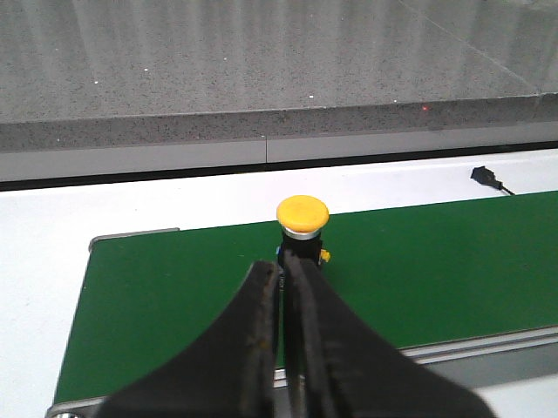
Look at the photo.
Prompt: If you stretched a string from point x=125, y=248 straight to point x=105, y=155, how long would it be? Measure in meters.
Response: It's about 0.224m.

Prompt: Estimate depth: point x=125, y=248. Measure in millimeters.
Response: It's 378mm away.

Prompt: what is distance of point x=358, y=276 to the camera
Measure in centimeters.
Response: Roughly 35.5cm from the viewpoint.

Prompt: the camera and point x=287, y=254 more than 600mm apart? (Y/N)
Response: N

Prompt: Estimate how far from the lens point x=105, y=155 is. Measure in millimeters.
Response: Depth: 559mm.

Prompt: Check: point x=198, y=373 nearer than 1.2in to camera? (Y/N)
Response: N

